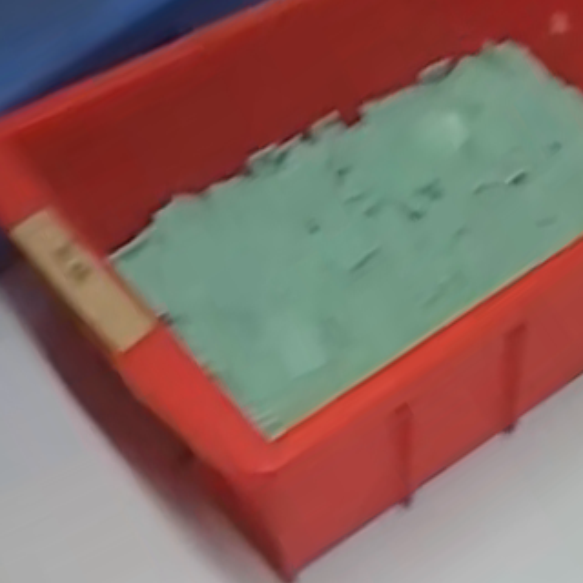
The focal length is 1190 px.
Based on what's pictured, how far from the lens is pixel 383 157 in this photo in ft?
1.189

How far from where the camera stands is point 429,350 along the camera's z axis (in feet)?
0.836

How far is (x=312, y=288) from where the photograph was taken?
1.086ft

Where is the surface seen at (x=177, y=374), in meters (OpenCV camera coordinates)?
(-0.023, 0.017, 0.251)

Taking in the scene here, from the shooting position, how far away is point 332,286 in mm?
334

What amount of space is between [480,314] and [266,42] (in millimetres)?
114

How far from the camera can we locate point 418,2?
14.18 inches

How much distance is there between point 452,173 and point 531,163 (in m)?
0.026

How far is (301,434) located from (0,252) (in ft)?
0.449

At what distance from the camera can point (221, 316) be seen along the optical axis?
323mm

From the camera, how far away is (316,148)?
1.207 ft

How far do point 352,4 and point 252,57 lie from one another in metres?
0.035

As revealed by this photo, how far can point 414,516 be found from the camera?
29.7cm

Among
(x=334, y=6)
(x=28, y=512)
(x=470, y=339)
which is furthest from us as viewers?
(x=334, y=6)

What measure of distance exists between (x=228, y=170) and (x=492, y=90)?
93 millimetres

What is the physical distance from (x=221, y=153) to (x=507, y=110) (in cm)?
9.5

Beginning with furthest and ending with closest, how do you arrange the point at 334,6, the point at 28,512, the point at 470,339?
the point at 334,6, the point at 28,512, the point at 470,339

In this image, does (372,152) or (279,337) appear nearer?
(279,337)

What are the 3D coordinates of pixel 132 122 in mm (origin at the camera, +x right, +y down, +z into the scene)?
(-41, -44, 320)

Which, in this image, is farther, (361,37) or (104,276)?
(361,37)

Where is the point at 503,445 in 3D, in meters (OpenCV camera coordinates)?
(0.056, 0.041, 0.309)

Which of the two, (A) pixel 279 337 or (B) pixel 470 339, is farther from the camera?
(A) pixel 279 337

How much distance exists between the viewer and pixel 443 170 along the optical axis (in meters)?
0.361
